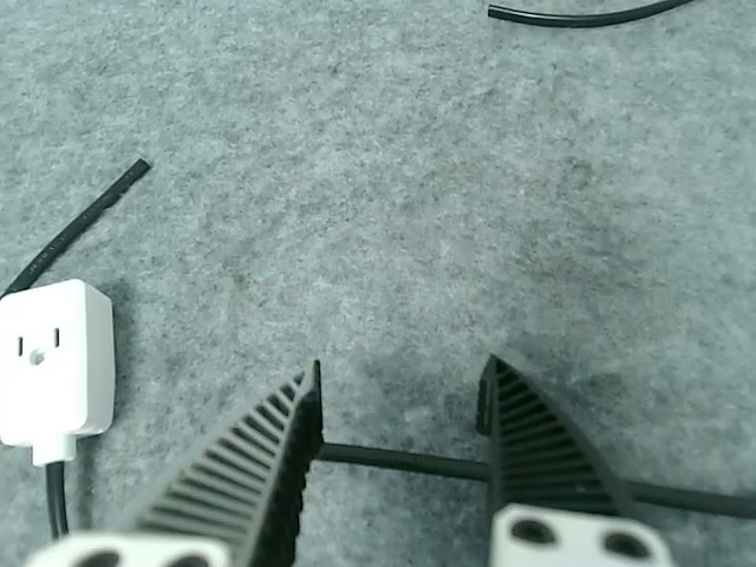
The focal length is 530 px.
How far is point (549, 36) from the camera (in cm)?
21.9
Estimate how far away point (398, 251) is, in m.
0.19
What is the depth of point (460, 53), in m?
0.22
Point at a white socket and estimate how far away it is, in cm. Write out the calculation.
Position in the image: (52, 360)
Opposite edges: (57, 282), (57, 461)
Size in pixels = 461 - 282 = 179 px
Actual size: about 5.5 cm
Depth = focal length * actual size / size in pixels = 530 * 5.5 / 179 = 16.3 cm
